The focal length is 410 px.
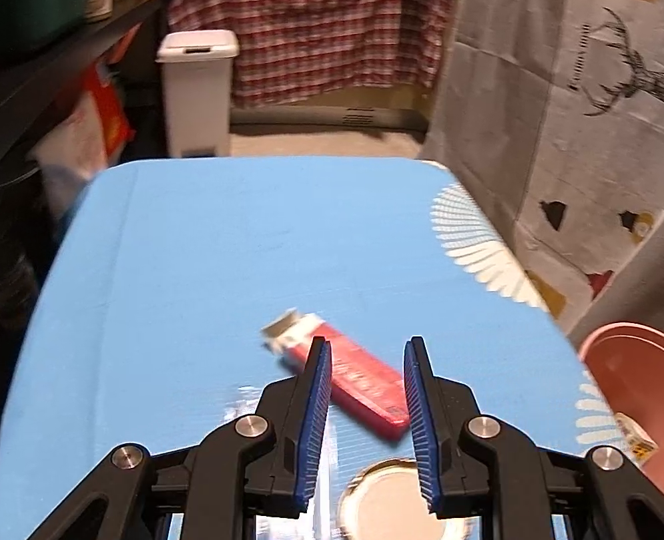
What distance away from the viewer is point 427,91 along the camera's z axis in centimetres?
118.9

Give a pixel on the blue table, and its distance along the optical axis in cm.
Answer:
[208, 266], 35.7 cm

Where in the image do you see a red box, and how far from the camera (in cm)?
[361,377], 26.4 cm

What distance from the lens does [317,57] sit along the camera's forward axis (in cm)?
108.2

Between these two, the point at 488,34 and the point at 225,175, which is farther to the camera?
the point at 488,34

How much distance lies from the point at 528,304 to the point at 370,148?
100.2 cm

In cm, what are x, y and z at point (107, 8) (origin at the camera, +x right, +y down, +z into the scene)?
(-37.8, -41.2, 49.3)

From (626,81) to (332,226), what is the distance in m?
0.50

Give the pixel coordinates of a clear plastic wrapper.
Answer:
[305,522]

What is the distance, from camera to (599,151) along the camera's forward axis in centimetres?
54.6

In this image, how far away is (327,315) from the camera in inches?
13.14

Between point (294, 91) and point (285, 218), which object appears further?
point (294, 91)

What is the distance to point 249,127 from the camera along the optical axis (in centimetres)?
126.9

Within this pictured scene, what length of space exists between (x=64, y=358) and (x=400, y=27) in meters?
1.20

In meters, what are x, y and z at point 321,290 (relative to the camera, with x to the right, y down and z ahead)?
(-0.009, 0.017, 0.355)

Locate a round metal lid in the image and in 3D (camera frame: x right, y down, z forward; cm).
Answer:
(403,524), at (3.9, 15.6, 21.3)

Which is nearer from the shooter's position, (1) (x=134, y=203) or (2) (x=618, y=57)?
(1) (x=134, y=203)

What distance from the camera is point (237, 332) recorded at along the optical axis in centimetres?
30.9

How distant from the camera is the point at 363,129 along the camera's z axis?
4.465 ft

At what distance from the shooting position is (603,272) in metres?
0.60

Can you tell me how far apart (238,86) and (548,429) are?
113.1 cm
